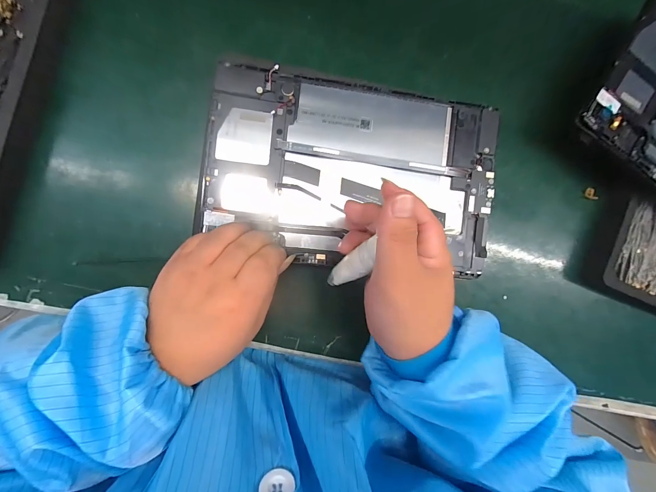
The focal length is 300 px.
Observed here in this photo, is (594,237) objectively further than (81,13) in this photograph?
Yes

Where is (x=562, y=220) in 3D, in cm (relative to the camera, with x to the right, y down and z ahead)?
(23.4, -2.5, 29.5)

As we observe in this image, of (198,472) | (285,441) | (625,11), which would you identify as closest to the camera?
(198,472)

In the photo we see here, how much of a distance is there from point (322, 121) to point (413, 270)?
0.485 ft

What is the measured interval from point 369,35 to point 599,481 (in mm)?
382

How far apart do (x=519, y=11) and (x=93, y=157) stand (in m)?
0.406

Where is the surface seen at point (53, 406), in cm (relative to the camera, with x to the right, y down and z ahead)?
(-13.7, 8.0, 14.7)

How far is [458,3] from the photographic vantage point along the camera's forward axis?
0.288 metres

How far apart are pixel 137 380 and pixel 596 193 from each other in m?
0.414

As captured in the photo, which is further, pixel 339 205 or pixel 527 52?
pixel 527 52

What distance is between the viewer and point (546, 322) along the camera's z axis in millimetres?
301

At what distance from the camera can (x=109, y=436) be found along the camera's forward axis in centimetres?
15.5

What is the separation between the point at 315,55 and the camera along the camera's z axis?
262mm

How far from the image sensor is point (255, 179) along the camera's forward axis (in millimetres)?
236

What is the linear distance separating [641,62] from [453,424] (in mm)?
334

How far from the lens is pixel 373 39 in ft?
0.901

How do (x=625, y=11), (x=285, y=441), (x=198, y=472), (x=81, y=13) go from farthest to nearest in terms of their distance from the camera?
(x=625, y=11) → (x=81, y=13) → (x=285, y=441) → (x=198, y=472)

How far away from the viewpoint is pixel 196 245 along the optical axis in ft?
0.649

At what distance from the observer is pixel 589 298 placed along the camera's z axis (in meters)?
0.305

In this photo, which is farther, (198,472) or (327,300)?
(327,300)

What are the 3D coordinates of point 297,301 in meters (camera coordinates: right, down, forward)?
(-0.029, 0.052, 0.275)

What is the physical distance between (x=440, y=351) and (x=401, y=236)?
77 millimetres

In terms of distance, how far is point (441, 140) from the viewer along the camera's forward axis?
254 millimetres
